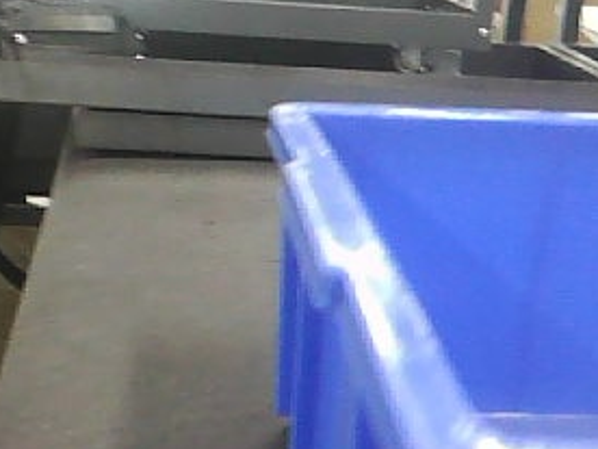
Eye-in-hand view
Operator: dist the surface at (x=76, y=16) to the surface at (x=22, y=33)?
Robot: 14.0 centimetres
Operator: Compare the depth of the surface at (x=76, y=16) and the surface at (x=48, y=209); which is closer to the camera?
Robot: The surface at (x=48, y=209), it seems.
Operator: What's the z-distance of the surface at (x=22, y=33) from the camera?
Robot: It's roughly 143.0 centimetres from the lens.
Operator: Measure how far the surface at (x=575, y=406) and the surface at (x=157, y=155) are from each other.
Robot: They're about 57.1 centimetres apart.
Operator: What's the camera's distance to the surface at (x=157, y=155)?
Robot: Somewhere near 105.0 centimetres.
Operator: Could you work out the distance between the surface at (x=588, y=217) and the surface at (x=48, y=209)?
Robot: It comes to 47.8 centimetres.
